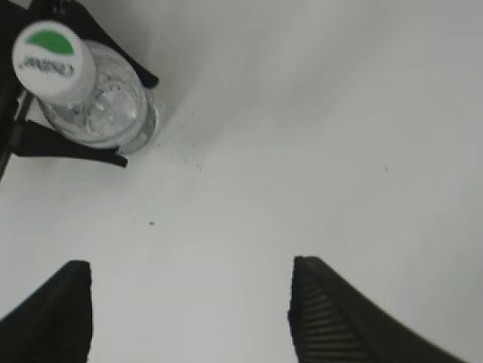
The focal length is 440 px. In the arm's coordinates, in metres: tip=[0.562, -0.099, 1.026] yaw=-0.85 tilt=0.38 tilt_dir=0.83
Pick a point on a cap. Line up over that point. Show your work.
Cap: at (52, 60)
Where the gripper would land: (200, 217)
Error right in the image ≈ -0.061 m
Error up in the image ≈ 0.083 m
Image right, in the arm's axes = (cos(yaw), sin(yaw)) = (cos(-0.85), sin(-0.85)) = (0.660, -0.751)
Image up, in the arm's axes = (-sin(yaw), cos(yaw)) = (0.751, 0.660)
Move = error right × image right + error up × image up = -0.061 × (0.660, -0.751) + 0.083 × (0.751, 0.660) = (0.022, 0.101) m
New position = tip + move = (0.562, -0.099) + (0.022, 0.101) = (0.584, 0.002) m
Distance to move = √(0.022² + 0.101²) = 0.103 m
Lined up before the move (within 0.02 m)? 0.103 ≥ 0.02, so no
